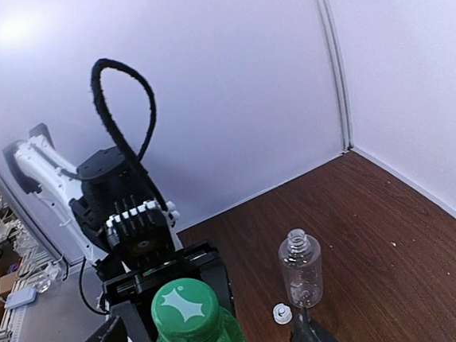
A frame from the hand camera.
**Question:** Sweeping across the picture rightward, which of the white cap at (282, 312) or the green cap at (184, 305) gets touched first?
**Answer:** the green cap

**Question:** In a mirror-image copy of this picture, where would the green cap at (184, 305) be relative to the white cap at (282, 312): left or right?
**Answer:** right

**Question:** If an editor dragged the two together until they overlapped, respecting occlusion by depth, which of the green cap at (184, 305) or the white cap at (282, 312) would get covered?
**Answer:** the white cap

